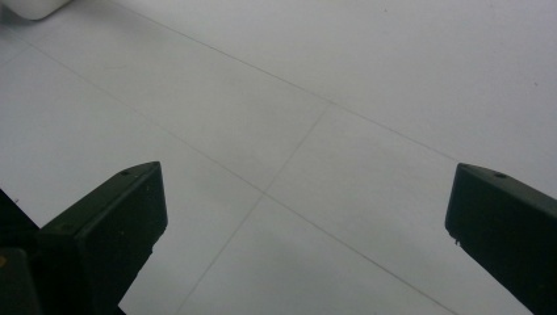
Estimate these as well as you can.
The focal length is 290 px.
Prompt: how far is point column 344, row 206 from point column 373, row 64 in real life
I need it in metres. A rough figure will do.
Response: 0.13 meters

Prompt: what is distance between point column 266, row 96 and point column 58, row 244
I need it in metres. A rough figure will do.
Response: 0.20 meters

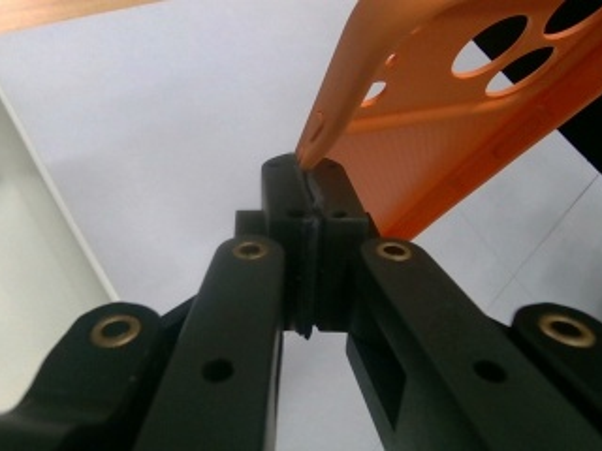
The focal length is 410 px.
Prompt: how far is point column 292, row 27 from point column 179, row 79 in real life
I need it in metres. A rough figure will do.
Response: 0.15 meters

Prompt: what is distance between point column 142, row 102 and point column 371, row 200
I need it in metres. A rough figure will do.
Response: 0.22 meters

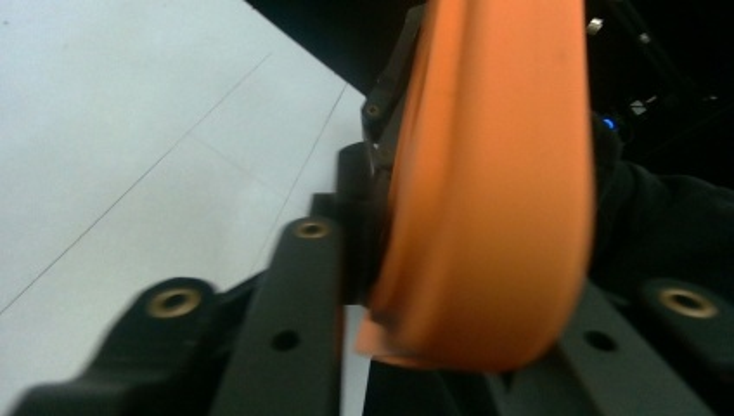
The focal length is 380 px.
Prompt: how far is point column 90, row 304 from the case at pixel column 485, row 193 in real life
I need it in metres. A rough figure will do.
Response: 0.21 meters

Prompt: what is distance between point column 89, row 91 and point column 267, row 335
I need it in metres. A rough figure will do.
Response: 0.28 meters

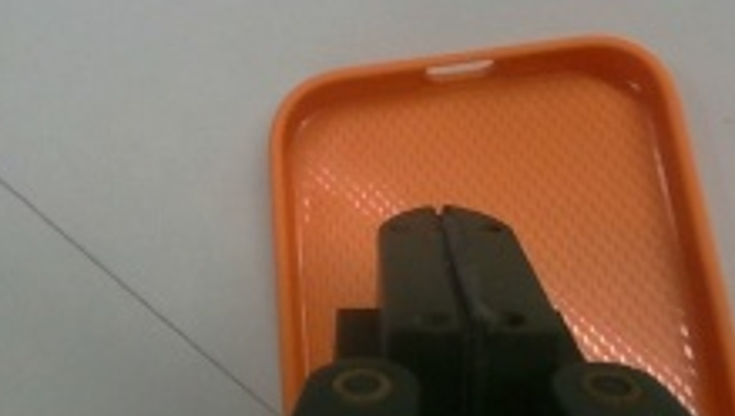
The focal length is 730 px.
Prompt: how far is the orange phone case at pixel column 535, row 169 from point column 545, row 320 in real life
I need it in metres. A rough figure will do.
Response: 0.07 meters

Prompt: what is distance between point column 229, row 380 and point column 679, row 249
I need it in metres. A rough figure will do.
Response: 0.09 meters

